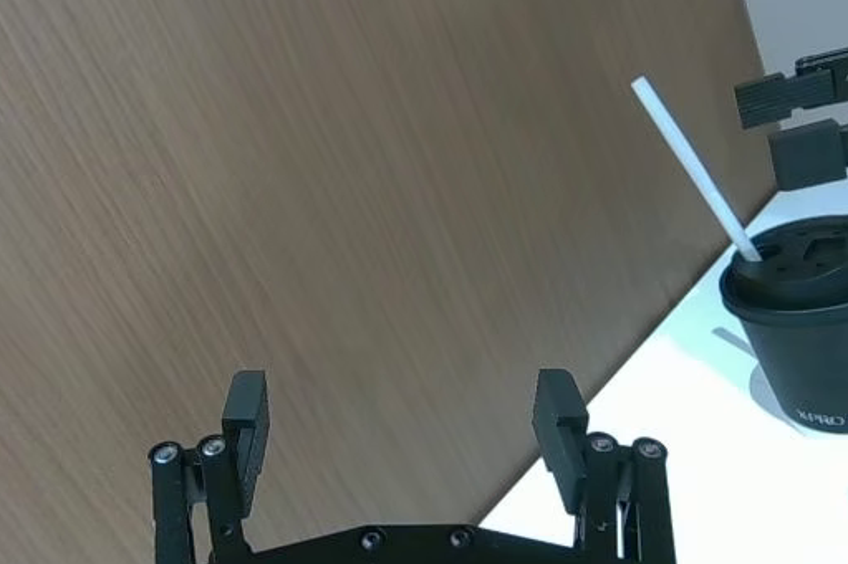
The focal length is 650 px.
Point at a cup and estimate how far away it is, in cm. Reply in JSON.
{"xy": [827, 306], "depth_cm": 30.4}
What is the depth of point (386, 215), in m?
0.378
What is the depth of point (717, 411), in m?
0.407
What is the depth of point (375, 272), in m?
0.373
